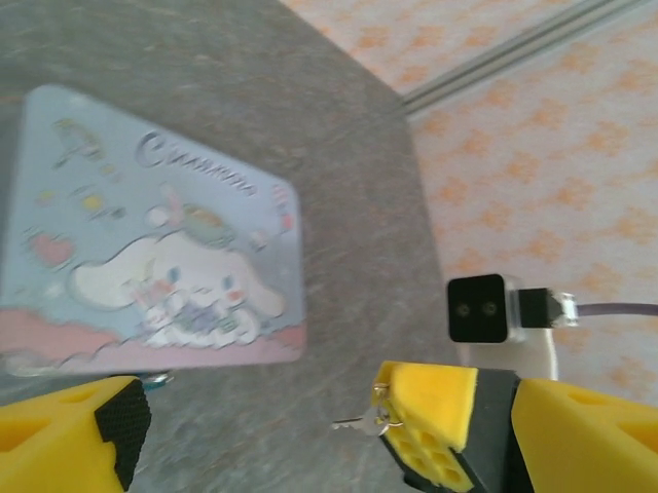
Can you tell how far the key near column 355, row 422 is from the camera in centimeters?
Approx. 20.2 centimeters
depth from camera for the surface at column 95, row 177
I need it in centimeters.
Approx. 18.8 centimeters
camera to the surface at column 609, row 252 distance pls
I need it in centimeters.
Approx. 60.7 centimeters
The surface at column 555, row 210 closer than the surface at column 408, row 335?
Nope
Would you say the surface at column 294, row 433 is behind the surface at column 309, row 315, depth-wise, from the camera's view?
Nope
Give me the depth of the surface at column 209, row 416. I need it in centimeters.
Approx. 28.6 centimeters
